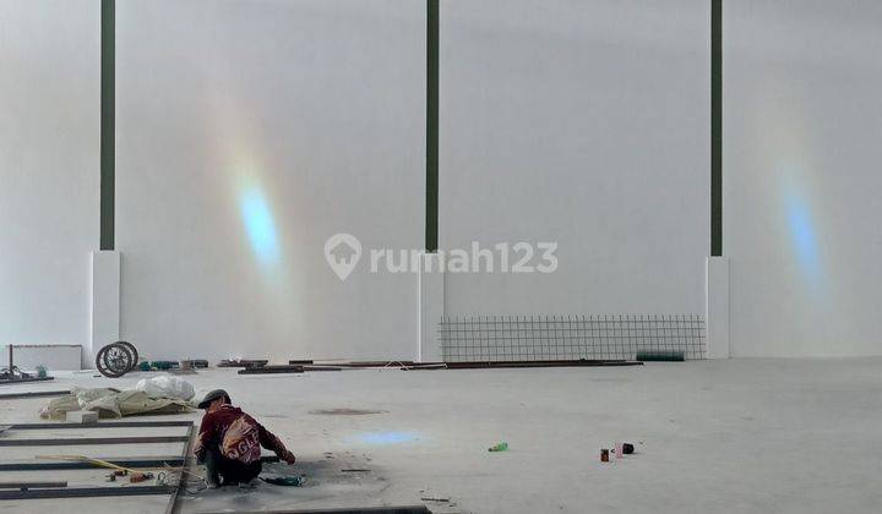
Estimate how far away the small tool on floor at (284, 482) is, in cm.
666.4
